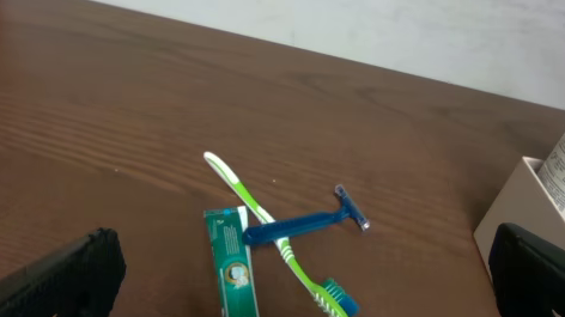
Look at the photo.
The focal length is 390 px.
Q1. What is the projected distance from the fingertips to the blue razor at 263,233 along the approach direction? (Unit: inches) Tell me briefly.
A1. 6 inches or so.

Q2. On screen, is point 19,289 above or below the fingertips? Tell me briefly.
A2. Point 19,289 appears below the fingertips in the camera image.

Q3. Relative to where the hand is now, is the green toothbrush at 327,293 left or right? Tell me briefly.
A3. Should be right.

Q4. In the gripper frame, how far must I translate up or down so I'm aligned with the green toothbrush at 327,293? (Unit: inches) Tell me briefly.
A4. Go 6 inches down.

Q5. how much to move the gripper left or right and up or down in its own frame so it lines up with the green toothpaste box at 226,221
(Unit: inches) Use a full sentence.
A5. The gripper should go 2 inches to the left and 5 inches down.

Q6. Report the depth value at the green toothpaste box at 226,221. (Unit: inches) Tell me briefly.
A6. That's 11 inches.

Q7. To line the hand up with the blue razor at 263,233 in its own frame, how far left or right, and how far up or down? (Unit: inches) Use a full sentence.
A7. It's 1 inch to the left and 5 inches down in the gripper's frame.

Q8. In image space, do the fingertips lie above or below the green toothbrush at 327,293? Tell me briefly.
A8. In the picture, the fingertips are above the green toothbrush at 327,293.

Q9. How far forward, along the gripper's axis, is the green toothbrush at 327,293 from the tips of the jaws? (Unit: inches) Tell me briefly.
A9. About 4 inches, forward only.

